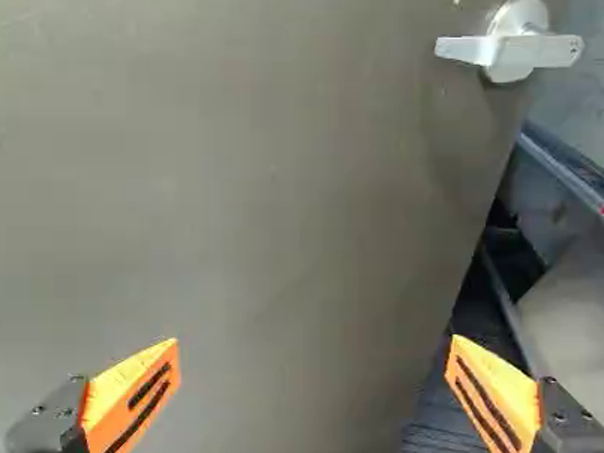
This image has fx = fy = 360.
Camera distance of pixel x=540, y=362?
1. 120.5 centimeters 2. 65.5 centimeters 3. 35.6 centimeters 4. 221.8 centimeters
1

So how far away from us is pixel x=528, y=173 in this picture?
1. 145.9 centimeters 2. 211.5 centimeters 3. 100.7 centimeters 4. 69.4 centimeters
2

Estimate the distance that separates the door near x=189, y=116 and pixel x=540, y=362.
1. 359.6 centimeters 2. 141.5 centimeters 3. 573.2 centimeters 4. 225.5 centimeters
2

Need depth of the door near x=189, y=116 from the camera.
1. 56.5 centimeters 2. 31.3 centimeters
2

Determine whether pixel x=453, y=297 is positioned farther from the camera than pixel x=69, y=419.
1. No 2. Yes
2

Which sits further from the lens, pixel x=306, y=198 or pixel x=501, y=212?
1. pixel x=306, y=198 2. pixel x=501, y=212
2

